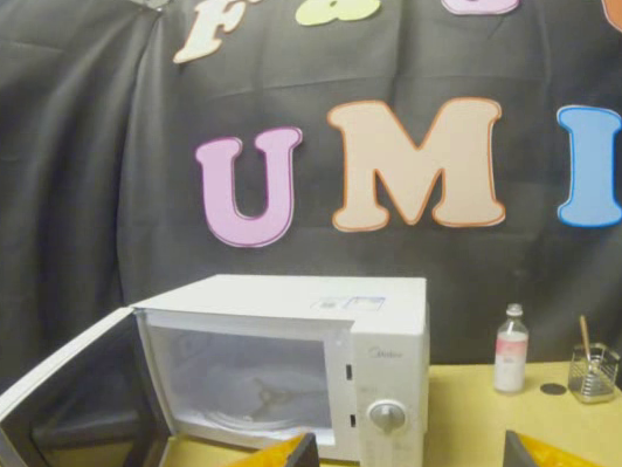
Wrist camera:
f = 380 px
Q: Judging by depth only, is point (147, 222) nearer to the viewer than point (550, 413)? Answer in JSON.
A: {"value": false}
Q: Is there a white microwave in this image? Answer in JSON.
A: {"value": true}
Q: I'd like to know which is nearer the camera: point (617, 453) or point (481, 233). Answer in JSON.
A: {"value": "point (617, 453)"}
